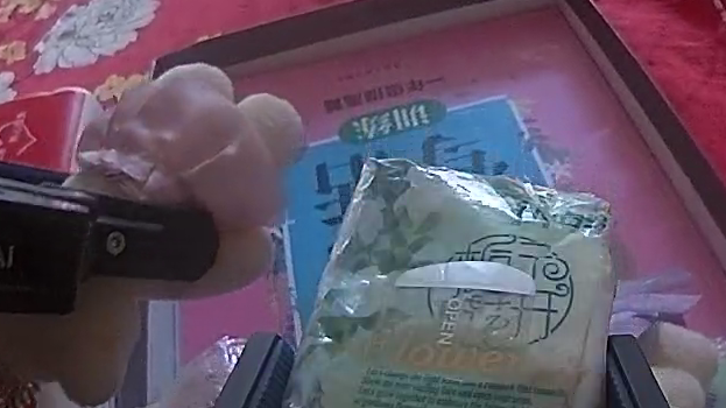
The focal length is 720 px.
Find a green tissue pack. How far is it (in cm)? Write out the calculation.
Pixel: (464, 358)
Opposite edges: (302, 342), (602, 381)
Apparent span = √((602 − 302)² + (381 − 342)²) = 303 px
Real span ≈ 4.9 cm
Distance = focal length × real span ÷ apparent span = 720 × 4.9 ÷ 303 = 11.6 cm
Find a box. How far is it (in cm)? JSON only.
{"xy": [650, 90], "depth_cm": 30.0}
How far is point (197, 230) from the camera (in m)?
0.172
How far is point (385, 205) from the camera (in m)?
0.137
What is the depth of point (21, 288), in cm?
10.1
